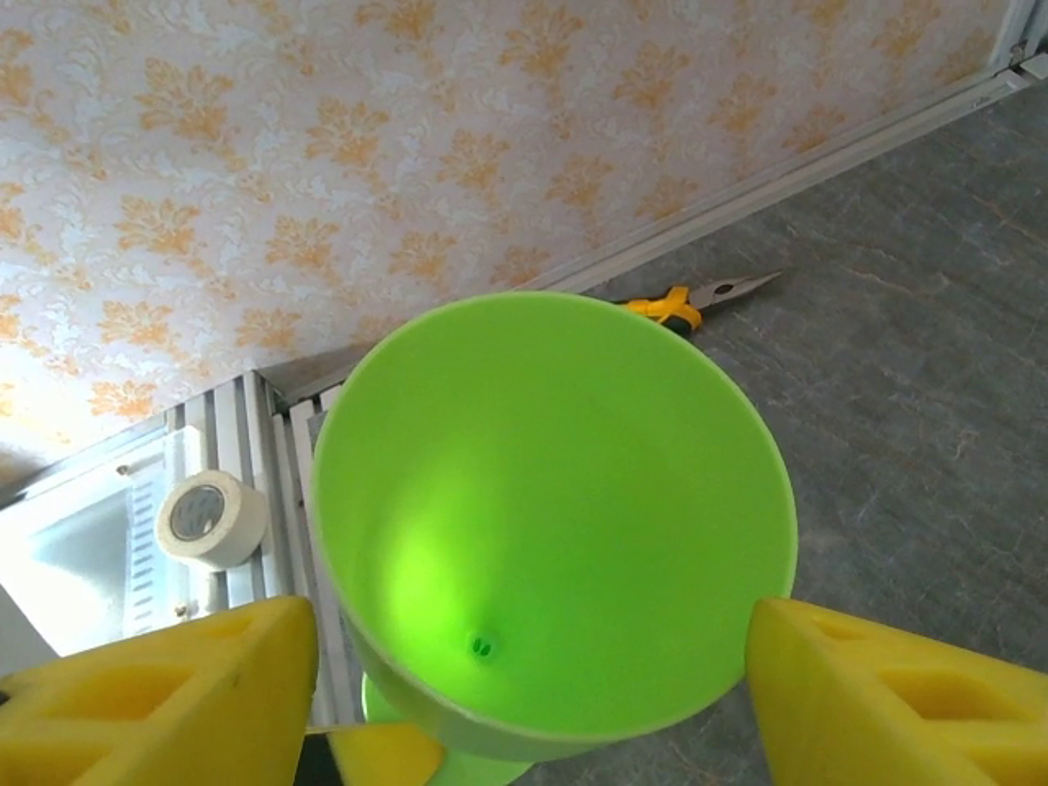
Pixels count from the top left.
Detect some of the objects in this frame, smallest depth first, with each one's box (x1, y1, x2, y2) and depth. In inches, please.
1. yellow pliers: [621, 270, 783, 337]; 17.6 in
2. white tape roll: [156, 470, 269, 571]; 17.8 in

